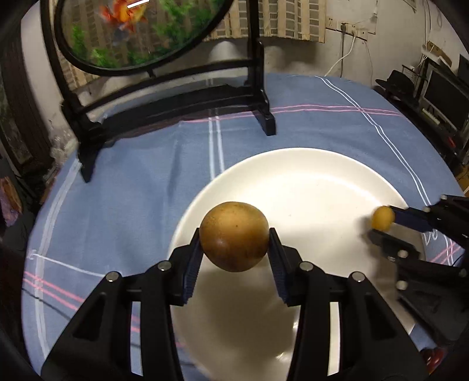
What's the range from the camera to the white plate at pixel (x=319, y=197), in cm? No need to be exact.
around 18 cm
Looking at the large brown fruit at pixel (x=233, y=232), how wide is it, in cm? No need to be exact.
around 4 cm
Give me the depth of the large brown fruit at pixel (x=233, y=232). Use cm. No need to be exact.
around 10 cm
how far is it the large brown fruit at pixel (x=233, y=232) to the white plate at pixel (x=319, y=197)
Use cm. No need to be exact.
around 13 cm
